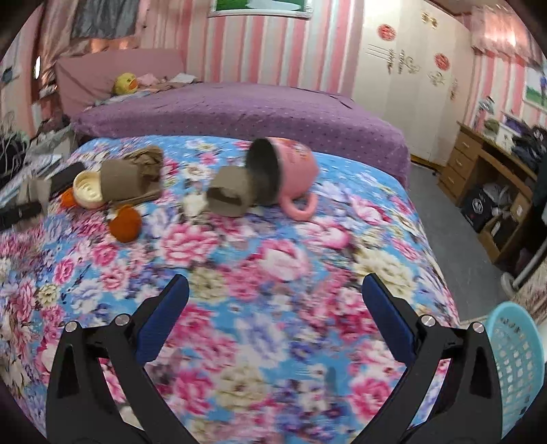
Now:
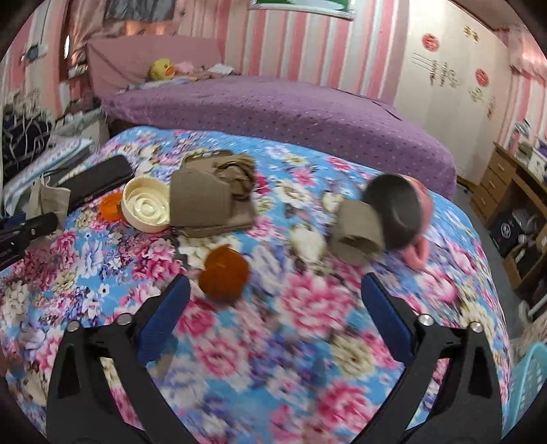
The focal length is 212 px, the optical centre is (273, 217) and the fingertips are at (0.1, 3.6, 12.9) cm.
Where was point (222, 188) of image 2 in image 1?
[132, 169]
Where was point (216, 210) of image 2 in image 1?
[129, 185]
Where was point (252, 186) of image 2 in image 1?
[159, 168]
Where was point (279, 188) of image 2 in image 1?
[186, 169]
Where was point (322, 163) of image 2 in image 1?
[228, 146]
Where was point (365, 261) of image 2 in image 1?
[242, 213]
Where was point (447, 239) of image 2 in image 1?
[351, 196]
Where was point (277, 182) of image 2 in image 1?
[186, 165]
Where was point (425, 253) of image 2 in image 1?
[311, 206]
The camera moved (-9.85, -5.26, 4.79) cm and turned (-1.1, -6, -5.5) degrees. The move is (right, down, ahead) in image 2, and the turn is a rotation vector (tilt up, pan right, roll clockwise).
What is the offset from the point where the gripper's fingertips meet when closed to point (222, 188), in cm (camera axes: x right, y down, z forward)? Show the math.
In image 1: (132, 169)
Lens distortion: too large to triangulate
Depth ≈ 17.8 cm
Right of the camera = (x − centre x) × depth / focal length = (222 − 273) × 17.8 / 212 = -4.3 cm
Down from the camera = (y − centre y) × depth / focal length = (188 − 217) × 17.8 / 212 = -2.4 cm
From the fingertips = (right, down, depth) − fingertips = (-4.3, -2.4, 17.8) − (0.1, 3.6, 12.9) = (-4.4, -6.0, 4.9) cm
Between the fingers? no
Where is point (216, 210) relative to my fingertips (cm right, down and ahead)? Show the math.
In image 1: (129, 185)
Lens distortion: too large to triangulate
Depth ≈ 18.2 cm
Right of the camera = (x − centre x) × depth / focal length = (216 − 273) × 18.2 / 212 = -4.9 cm
Down from the camera = (y − centre y) × depth / focal length = (210 − 217) × 18.2 / 212 = -0.6 cm
From the fingertips = (right, down, depth) − fingertips = (-4.9, -0.6, 18.2) − (0.1, 3.6, 12.9) = (-5.0, -4.2, 5.3) cm
Between the fingers? no
